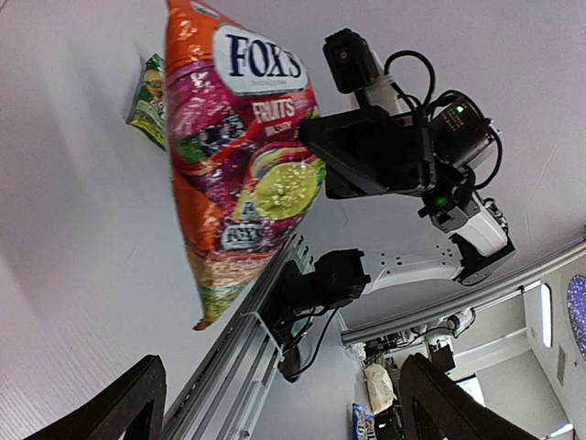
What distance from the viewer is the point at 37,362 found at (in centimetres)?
16.4

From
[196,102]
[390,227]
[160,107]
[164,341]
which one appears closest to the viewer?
[196,102]

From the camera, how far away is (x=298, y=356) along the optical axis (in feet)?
1.69

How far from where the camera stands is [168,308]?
31.8 cm

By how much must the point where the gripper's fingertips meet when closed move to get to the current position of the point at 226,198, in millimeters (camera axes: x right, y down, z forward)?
(-26, -60, 46)

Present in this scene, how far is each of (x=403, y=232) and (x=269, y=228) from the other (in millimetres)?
565

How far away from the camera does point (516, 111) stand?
1.677ft

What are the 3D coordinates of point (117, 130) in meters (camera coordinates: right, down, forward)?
(-0.205, -0.103, 0.338)

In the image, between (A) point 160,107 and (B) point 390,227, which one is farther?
(B) point 390,227

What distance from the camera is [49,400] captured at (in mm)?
158

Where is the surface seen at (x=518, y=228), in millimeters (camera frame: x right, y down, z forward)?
(544, 33, 582)

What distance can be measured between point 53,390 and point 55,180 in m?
0.18

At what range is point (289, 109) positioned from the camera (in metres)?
0.17

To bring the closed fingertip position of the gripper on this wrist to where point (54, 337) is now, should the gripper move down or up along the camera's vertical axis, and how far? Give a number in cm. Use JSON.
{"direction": "down", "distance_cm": 4.4}

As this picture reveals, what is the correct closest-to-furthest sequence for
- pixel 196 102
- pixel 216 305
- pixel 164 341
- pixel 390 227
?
pixel 196 102 < pixel 216 305 < pixel 164 341 < pixel 390 227

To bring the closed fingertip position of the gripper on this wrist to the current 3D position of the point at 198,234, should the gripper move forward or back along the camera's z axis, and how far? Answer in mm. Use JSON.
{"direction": "forward", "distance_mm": 41}

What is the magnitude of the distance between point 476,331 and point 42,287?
18.934 ft

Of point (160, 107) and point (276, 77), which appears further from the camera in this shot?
point (160, 107)

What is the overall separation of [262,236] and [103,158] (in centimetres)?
25.0

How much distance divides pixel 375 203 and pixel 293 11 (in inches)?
17.74

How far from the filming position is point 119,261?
281 mm

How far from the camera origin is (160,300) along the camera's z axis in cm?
31.3

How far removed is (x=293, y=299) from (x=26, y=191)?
42.8 centimetres

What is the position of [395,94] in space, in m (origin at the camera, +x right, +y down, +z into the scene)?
(0.097, -0.105, 0.248)

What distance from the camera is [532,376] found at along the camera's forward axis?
3599mm

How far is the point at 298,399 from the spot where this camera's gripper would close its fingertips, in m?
0.44

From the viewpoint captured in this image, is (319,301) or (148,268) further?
(319,301)
